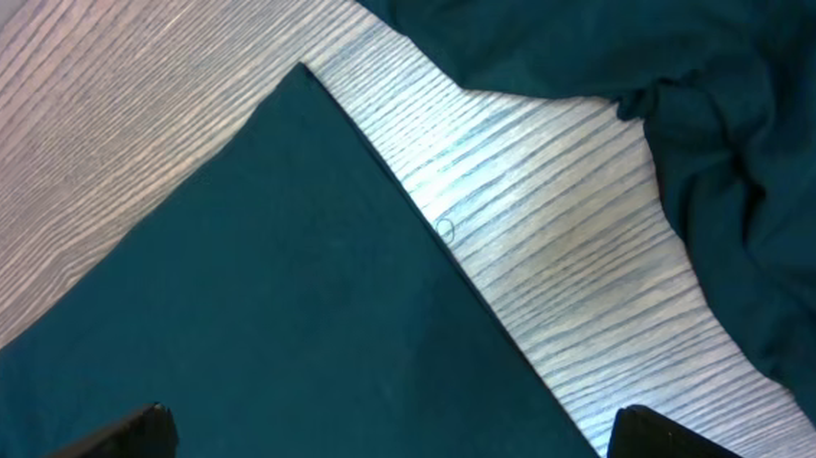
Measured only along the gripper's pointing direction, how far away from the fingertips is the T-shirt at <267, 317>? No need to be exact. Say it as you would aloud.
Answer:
Nineteen centimetres.
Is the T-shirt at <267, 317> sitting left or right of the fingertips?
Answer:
Left.
